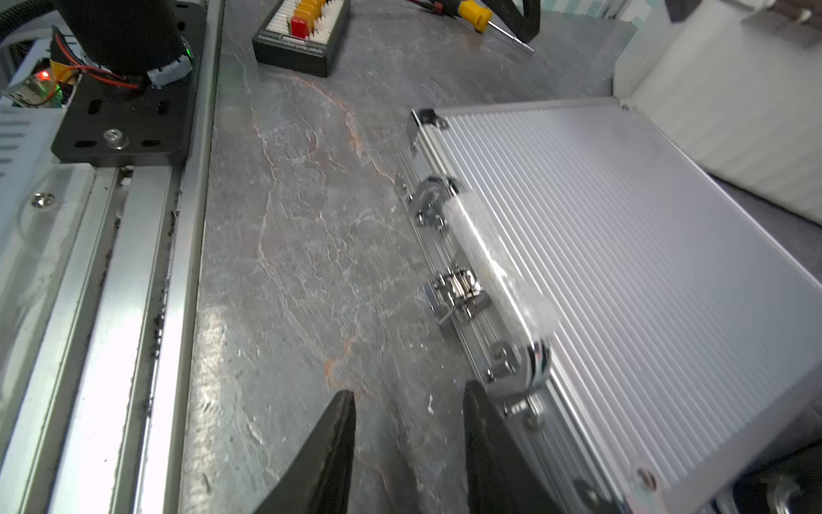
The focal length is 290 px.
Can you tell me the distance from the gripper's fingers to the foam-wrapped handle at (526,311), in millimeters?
56 mm from the fingertips.
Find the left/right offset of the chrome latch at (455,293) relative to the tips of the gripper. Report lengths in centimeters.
From here, 2.4 cm to the right.
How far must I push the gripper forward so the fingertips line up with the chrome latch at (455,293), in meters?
Around 0.057 m to go.
